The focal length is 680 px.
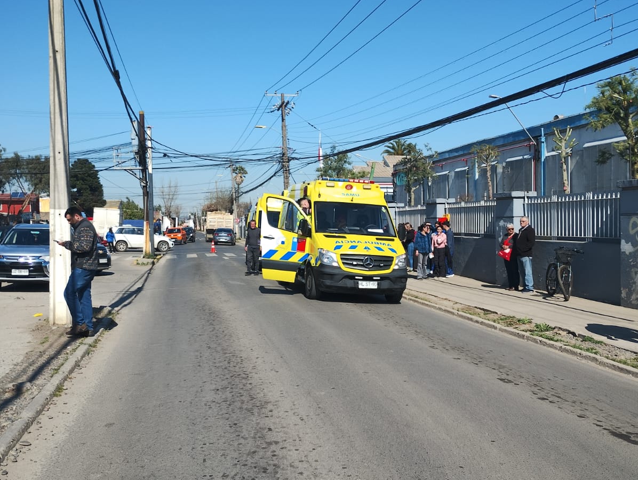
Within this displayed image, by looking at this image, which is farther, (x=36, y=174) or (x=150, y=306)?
(x=36, y=174)

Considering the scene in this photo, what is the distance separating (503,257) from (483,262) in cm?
275

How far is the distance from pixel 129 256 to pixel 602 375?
112 ft

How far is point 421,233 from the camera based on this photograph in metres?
20.7

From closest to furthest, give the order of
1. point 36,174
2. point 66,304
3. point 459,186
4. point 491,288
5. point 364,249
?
point 66,304 → point 364,249 → point 491,288 → point 459,186 → point 36,174

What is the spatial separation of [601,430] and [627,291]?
8.24 metres

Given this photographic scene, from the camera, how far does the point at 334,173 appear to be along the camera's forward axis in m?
50.4

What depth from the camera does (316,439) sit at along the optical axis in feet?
17.3

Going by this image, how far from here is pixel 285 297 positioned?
50.5 ft

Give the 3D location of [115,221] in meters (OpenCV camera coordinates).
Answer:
(-19.48, -1.76, 64.60)

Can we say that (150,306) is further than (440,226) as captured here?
No

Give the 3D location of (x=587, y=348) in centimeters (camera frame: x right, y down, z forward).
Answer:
(363, 146, 916)

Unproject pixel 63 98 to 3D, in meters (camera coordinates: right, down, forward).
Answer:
(-4.04, -2.23, 10.65)

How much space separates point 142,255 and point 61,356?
3078 cm

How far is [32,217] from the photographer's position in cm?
4245

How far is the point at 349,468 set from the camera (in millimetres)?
4674

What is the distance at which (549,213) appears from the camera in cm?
1626

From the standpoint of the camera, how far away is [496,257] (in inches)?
726

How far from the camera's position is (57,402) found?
21.5ft

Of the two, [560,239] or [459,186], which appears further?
[459,186]

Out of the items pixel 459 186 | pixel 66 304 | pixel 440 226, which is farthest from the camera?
pixel 459 186

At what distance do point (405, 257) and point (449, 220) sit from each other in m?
8.18

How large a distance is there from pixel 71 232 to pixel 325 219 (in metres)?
6.13
